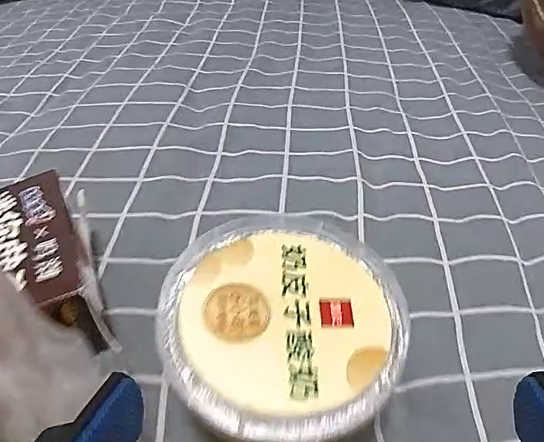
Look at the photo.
Next, the distance between pixel (422, 178) and pixel (238, 17). In meters, please. Answer in a sentence.
Answer:
That's roughly 0.382 meters.
If you measured straight from pixel (291, 324) to pixel (421, 87) with a ruler, what would you get (meters)? Tell me briefly.
Answer:
0.359 meters
Is the gap between the camera and pixel (421, 87) smaller than 1 meter? True or false?
Answer:
True
please estimate depth for pixel (238, 17)
In meters, please. Answer in a sentence.
Answer:
It's 0.578 meters away.
Which of these two is further from the camera: pixel (488, 149), pixel (180, 76)? Answer in a sentence.
Answer:
Pixel (180, 76) is farther.
What is the direct line distance between pixel (204, 193) and pixel (180, 76) (meters)? Tell me briefly.
Answer:
0.191 meters
Would you say pixel (204, 193) is behind pixel (291, 324), depth-wise, from the camera's view? True or false?
Answer:
True
